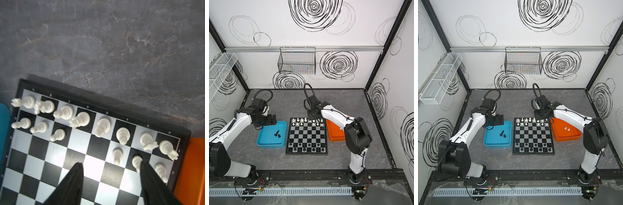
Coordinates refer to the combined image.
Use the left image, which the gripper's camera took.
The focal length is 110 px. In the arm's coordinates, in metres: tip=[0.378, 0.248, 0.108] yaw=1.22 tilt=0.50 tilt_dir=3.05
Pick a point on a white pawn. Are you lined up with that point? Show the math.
White pawn: at (117, 156)
Spot straight below the gripper: (116, 139)
Error right in the image ≈ 0.001 m
Error up in the image ≈ -0.021 m
Image right, in the arm's axes = (cos(yaw), sin(yaw)) = (cos(1.22), sin(1.22)) = (0.344, 0.939)
Image up, in the arm's axes = (-sin(yaw), cos(yaw)) = (-0.939, 0.344)
Move = error right × image right + error up × image up = 0.001 × (0.344, 0.939) + (-0.021) × (-0.939, 0.344) = (0.020, -0.006) m
New position = tip + move = (0.378, 0.248) + (0.020, -0.006) = (0.398, 0.242) m
Distance to move = √(0.020² + (-0.006)²) = 0.021 m
Lined up (within 0.02 m)? 0.021 ≥ 0.02, so no
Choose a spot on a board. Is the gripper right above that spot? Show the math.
Board: at (80, 138)
Spot straight below the gripper: (116, 139)
Error right in the image ≈ -0.057 m
Error up in the image ≈ -0.003 m
Image right, in the arm's axes = (cos(yaw), sin(yaw)) = (cos(1.22), sin(1.22)) = (0.344, 0.939)
Image up, in the arm's axes = (-sin(yaw), cos(yaw)) = (-0.939, 0.344)
Move = error right × image right + error up × image up = -0.057 × (0.344, 0.939) + (-0.003) × (-0.939, 0.344) = (-0.017, -0.055) m
New position = tip + move = (0.378, 0.248) + (-0.017, -0.055) = (0.361, 0.193) m
Distance to move = √((-0.017)² + (-0.055)²) = 0.058 m
Lined up (within 0.02 m)? 0.058 ≥ 0.02, so no
